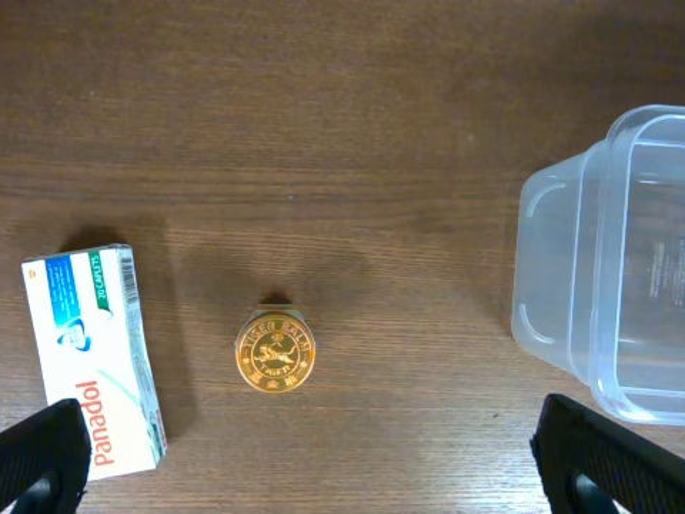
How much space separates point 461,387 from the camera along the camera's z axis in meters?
0.29

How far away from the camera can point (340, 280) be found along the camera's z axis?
0.28 meters

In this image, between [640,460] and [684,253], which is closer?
[640,460]

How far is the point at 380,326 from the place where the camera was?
0.28 metres

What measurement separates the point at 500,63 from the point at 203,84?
0.602 feet

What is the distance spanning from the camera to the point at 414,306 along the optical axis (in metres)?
0.29

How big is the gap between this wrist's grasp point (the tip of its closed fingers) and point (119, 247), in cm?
18.9

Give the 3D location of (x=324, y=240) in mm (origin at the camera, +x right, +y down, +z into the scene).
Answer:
(-11, -10, 280)

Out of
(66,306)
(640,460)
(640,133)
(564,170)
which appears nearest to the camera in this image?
(640,460)

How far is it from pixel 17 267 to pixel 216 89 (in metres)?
0.16

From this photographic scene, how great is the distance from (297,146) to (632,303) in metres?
0.23

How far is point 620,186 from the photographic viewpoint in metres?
0.20

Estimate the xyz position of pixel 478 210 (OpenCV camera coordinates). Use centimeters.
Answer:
(8.4, -2.9, 29.2)

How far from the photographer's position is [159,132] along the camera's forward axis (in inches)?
10.54

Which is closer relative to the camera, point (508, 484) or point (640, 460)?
point (640, 460)

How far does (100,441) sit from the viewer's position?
0.23 m

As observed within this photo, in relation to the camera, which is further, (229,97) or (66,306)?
(229,97)

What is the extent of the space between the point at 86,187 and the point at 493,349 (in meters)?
0.26

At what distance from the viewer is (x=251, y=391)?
274 millimetres

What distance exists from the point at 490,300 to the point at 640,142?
123 mm

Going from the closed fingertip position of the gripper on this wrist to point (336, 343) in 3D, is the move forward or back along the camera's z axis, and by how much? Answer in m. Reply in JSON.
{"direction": "forward", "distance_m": 0.186}

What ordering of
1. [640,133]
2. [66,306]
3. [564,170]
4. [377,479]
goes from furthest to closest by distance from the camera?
[377,479] → [564,170] → [66,306] → [640,133]

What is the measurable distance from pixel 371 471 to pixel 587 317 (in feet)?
0.52

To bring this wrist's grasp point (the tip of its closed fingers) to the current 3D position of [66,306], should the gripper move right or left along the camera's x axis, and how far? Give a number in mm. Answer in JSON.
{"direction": "left", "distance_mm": 136}

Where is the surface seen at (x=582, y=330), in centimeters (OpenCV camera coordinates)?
(10.7, 3.3, 21.3)

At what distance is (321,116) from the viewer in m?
0.28

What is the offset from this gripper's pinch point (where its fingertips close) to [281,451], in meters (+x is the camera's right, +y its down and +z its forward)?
(-0.031, 0.083, 0.182)
